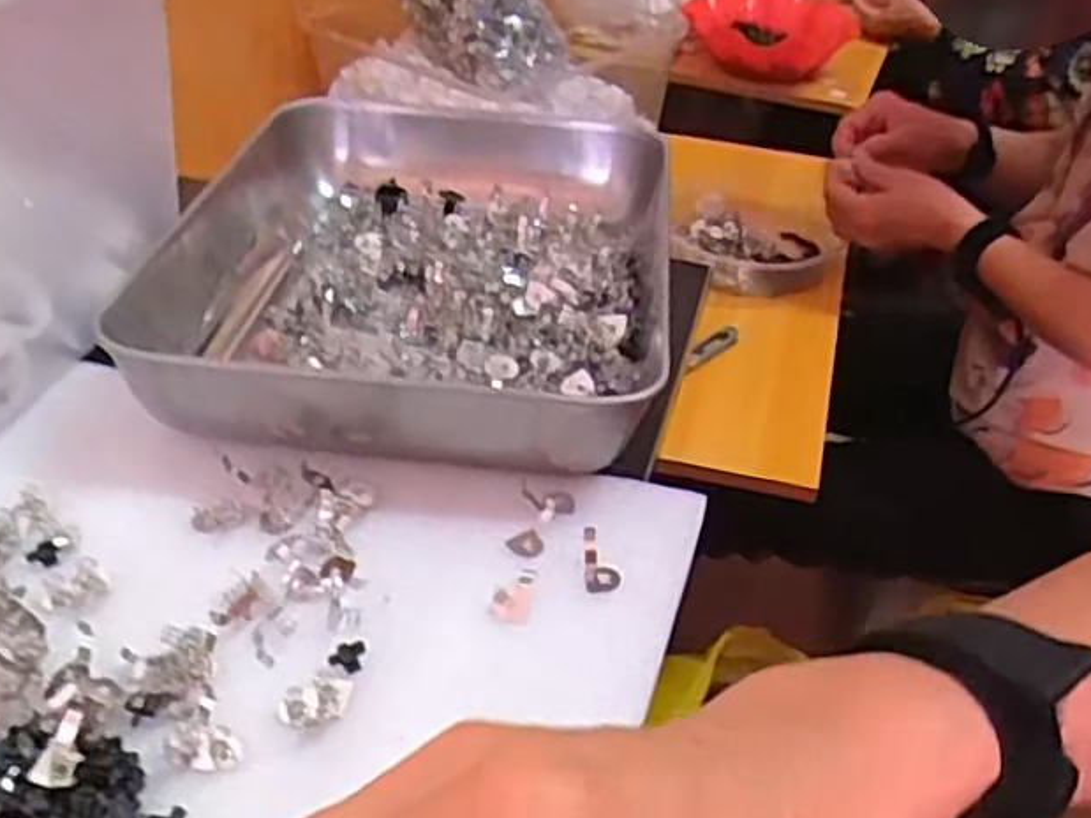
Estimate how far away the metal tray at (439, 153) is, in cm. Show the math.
Endpoints: (98, 319), (668, 373)
True size ≈ 24.7 cm
Apparent size = √((668 − 98)² + (373 − 319)²) = 573 px
Focal length ≈ 1040 px
Depth = focal length × true size ÷ apparent size = 1040 × 24.7 ÷ 573 = 44.8 cm
